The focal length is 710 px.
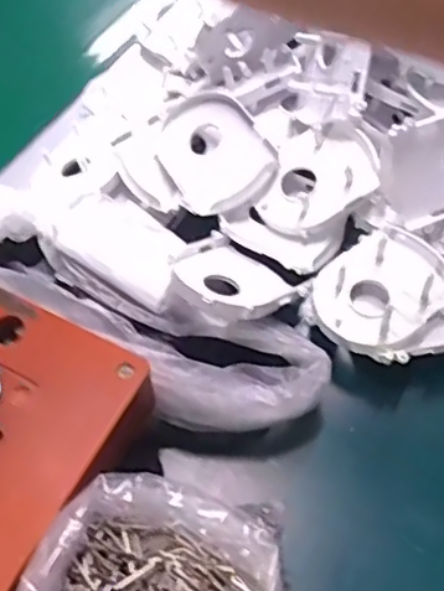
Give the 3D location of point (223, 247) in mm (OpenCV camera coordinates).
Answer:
(1, -32, 460)

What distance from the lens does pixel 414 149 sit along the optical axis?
0.426 meters

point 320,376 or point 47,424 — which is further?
point 320,376

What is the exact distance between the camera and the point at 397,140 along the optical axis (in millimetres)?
416

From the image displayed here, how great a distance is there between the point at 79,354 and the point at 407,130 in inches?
8.90

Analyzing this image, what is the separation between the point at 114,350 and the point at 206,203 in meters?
0.151

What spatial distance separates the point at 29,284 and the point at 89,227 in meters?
0.065

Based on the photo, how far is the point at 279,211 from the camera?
1.500 feet

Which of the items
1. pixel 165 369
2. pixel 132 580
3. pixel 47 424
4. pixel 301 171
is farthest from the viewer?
pixel 301 171

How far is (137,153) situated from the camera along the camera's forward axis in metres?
0.478

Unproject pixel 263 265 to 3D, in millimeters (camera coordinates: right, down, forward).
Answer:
(27, -20, 460)

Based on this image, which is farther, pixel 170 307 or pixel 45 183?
pixel 45 183

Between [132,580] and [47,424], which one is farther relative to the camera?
[47,424]

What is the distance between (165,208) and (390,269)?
0.149 metres

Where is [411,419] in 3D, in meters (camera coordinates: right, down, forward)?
(0.113, 0.073, 0.439)

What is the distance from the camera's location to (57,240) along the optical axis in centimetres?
44.0

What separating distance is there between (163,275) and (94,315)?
5.7 centimetres

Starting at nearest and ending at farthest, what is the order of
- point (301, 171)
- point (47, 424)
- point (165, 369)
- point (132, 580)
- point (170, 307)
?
point (132, 580), point (47, 424), point (165, 369), point (170, 307), point (301, 171)

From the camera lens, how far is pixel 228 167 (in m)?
0.469

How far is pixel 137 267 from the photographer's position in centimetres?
43.6

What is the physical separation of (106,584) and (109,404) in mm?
79

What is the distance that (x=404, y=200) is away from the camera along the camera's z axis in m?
0.446

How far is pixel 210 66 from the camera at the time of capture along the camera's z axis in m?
0.508
